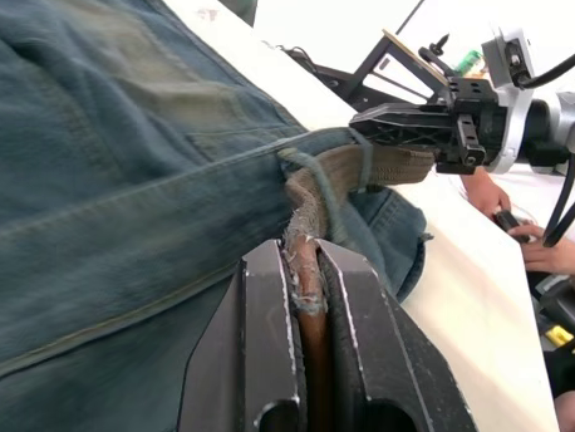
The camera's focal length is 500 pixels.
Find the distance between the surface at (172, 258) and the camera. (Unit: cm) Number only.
19.2
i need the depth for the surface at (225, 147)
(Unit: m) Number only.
0.323
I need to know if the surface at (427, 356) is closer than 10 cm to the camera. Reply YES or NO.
YES
